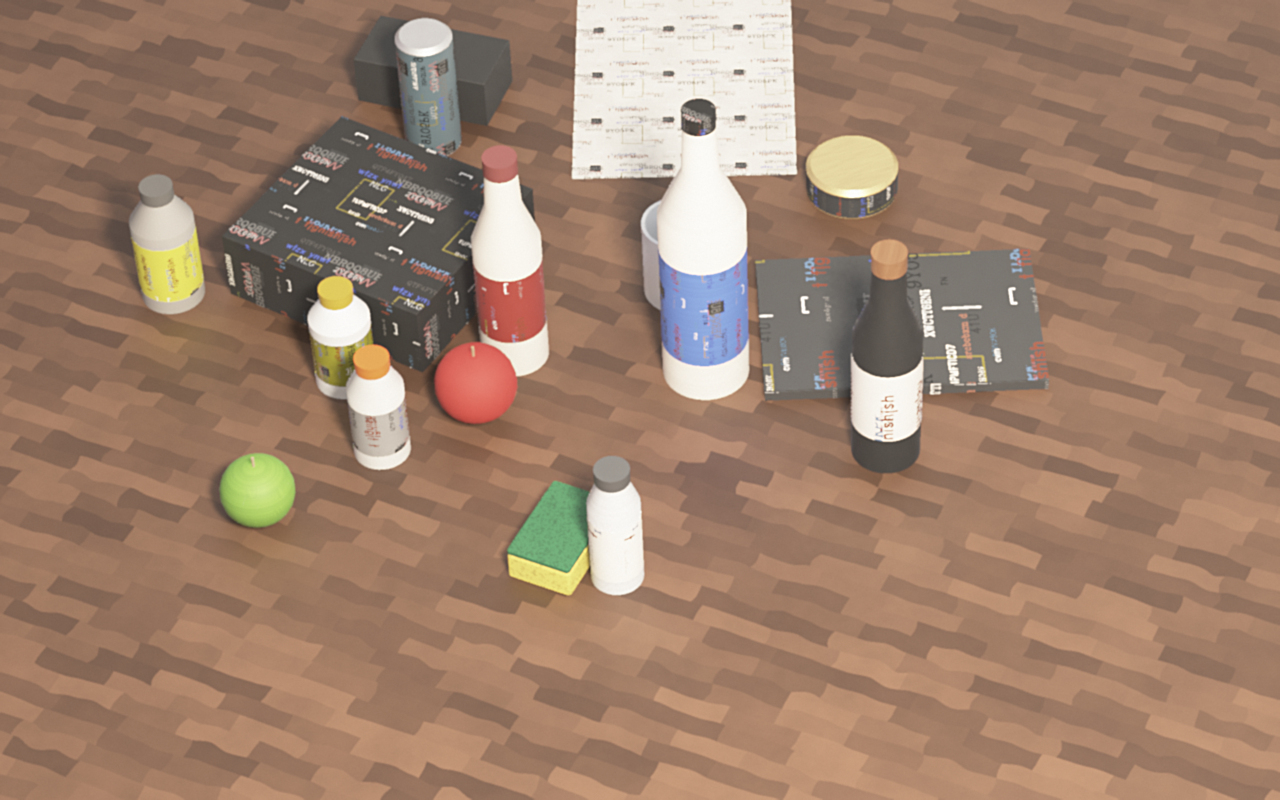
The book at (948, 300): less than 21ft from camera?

Yes.

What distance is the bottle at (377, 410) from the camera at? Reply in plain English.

In camera coordinates, the bottle at (377, 410) has a depth of 10.2ft.

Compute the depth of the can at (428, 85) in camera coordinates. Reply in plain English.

From the viewpoint of this photo, the can at (428, 85) is 11.1ft away.

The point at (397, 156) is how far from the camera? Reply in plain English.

The distance from the camera to the point at (397, 156) is 11.0ft.

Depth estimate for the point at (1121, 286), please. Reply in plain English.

The estimated depth of the point at (1121, 286) from the camera is 10.8ft.

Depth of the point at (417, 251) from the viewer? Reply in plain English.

The point at (417, 251) lies at roughly 10.7ft from the camera.

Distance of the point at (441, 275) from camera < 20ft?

Yes.

